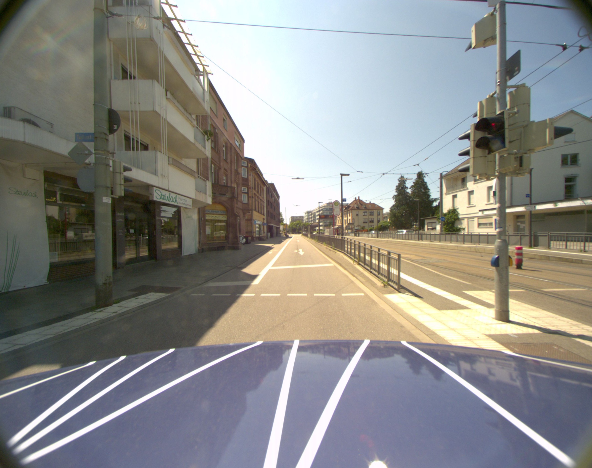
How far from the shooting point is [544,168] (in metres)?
23.3

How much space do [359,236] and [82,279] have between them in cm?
3873

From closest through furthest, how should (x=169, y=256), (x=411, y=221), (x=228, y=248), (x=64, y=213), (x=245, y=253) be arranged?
(x=64, y=213) < (x=169, y=256) < (x=245, y=253) < (x=228, y=248) < (x=411, y=221)

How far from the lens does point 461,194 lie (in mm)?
31247

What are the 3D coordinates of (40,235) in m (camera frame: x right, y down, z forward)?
(-7.13, -0.03, 5.78)

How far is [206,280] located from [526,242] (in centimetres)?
1784

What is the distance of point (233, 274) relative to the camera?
9.09 meters

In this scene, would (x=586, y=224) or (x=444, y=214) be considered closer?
(x=586, y=224)

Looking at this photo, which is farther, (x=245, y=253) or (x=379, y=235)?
(x=379, y=235)

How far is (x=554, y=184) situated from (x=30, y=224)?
1583 inches

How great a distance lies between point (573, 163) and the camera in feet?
83.0

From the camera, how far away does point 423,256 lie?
12521mm

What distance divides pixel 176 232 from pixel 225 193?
6112 mm

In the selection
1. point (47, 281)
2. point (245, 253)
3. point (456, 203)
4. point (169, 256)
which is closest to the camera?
point (47, 281)

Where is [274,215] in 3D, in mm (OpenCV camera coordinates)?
(-7085, -6580, 64407)

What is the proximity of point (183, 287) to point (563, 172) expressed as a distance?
1488 inches

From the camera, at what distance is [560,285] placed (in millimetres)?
5746

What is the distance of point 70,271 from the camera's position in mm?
6632

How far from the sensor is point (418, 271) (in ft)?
25.0

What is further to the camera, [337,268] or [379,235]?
[379,235]

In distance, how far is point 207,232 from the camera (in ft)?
54.6

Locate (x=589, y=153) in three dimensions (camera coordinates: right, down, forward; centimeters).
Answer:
(3147, -890, 2240)

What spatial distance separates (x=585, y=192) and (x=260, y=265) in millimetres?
35727
